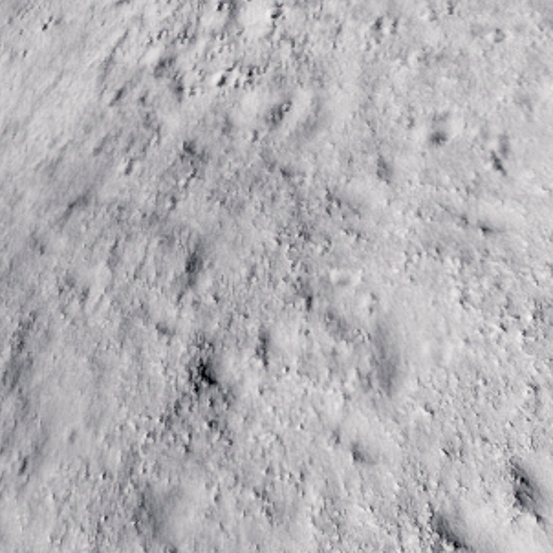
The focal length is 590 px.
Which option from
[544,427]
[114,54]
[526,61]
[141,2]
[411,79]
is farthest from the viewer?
[141,2]

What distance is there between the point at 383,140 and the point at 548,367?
5310 mm

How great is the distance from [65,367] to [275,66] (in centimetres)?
868

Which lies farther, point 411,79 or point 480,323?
point 411,79

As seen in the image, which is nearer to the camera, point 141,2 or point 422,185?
point 422,185

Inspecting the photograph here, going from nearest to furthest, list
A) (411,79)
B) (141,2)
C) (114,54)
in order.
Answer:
(411,79), (114,54), (141,2)

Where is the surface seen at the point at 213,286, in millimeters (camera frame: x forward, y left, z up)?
(11237, 1251, -124)

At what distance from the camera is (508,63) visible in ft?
38.9

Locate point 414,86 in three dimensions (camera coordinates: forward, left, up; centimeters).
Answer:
(1243, -290, 409)

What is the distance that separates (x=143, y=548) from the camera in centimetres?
888

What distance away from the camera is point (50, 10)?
63.7 feet

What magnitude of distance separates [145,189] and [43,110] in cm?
559

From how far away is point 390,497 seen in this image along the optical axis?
843cm

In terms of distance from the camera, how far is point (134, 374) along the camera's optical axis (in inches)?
418

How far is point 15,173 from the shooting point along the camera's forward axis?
14.8m

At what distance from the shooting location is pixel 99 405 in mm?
10406

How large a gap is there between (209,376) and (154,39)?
1121 cm

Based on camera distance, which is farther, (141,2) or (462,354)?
(141,2)

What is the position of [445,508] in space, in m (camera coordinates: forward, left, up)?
(8.17, -2.00, -2.74)

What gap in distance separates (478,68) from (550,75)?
51.9 inches

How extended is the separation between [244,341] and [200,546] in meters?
3.11

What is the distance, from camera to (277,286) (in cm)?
1086

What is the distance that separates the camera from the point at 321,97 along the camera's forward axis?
13179 millimetres
